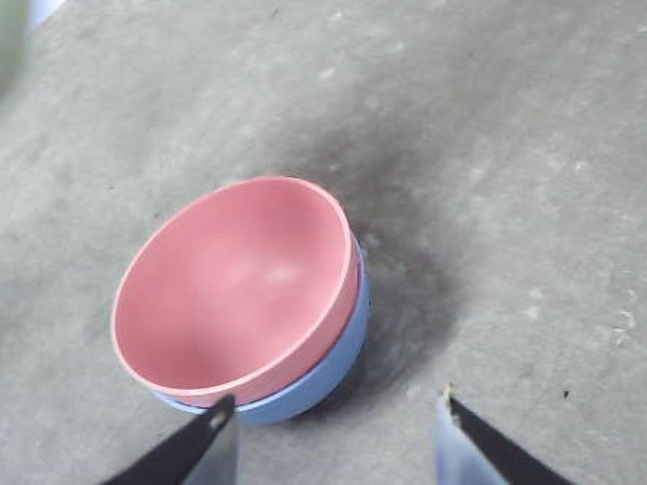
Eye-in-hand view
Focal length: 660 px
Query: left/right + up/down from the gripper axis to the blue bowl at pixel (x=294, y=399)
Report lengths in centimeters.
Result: left by 2.2cm and down by 10.7cm
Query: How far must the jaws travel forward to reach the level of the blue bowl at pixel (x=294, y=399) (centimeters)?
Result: 18.1cm
